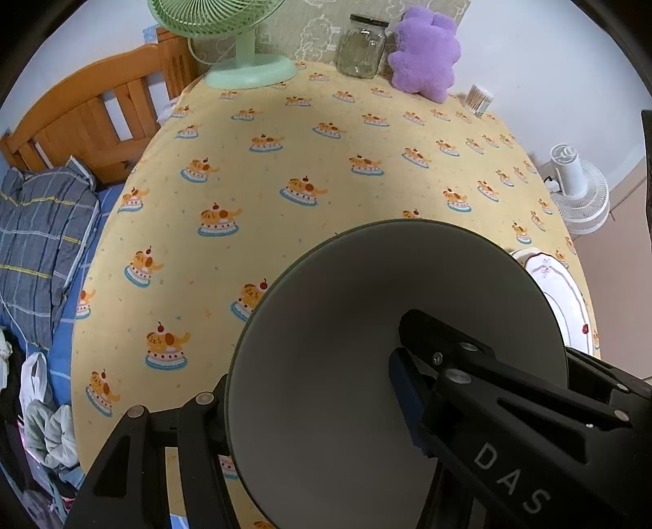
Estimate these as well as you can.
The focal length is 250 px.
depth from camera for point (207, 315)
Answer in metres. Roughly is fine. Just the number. 0.17
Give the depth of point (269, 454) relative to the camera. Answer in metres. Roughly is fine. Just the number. 0.07
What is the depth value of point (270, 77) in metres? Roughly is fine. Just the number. 0.30
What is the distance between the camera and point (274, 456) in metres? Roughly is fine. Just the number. 0.07
